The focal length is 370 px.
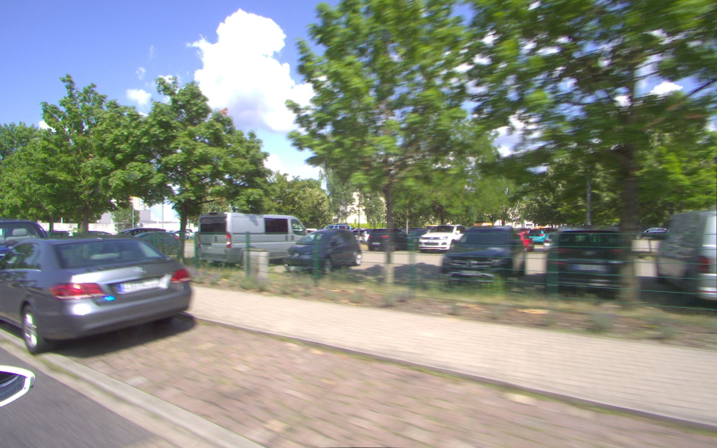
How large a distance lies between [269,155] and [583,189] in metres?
12.0

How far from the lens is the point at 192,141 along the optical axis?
12.6 metres

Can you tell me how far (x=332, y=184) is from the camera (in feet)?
96.2

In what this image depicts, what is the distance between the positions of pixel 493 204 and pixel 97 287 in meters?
22.0

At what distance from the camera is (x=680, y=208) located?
64.5ft

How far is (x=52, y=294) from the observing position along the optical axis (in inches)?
173

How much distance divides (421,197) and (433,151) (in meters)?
14.0

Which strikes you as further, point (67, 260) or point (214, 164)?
point (214, 164)

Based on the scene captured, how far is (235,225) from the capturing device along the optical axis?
1393 centimetres

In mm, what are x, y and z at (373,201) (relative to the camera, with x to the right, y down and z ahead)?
(976, -1924, 25366)

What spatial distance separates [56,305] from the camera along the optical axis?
173 inches

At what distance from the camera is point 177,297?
521 centimetres

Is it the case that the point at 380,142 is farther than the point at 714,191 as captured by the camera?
No

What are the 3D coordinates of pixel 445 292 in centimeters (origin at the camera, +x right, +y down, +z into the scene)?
(198, 136, 841)

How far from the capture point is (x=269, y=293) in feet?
26.3

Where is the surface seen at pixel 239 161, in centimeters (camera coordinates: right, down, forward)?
(-451, -254, 1387)

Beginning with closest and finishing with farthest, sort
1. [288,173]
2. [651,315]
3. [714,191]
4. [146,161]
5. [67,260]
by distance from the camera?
1. [67,260]
2. [651,315]
3. [146,161]
4. [714,191]
5. [288,173]

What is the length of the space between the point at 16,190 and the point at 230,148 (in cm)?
2422

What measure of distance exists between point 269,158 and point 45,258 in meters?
11.7

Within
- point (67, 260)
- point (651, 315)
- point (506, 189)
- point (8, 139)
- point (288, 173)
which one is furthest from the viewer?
point (8, 139)

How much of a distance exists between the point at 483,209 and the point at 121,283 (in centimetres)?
2293

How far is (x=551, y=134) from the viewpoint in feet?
19.4

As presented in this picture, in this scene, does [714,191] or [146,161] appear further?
[714,191]
